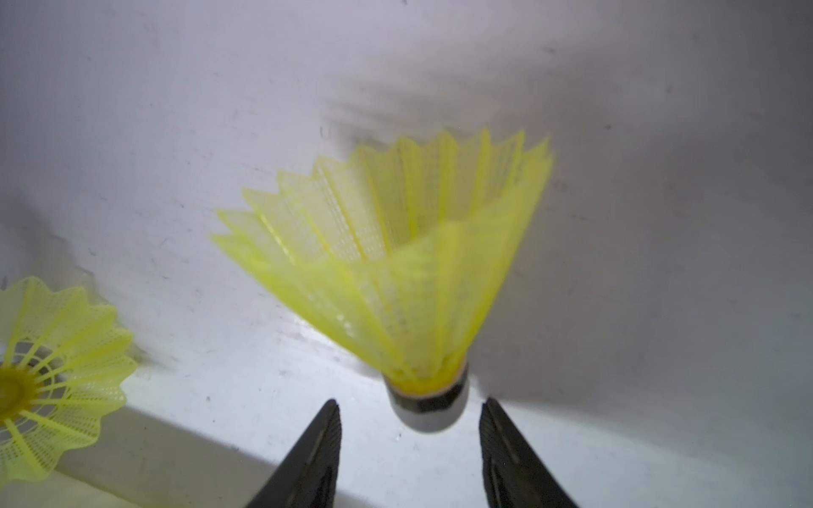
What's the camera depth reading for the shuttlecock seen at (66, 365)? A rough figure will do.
11 centimeters.
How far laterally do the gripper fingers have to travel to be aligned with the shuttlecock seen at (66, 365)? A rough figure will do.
Left: 14 centimeters.
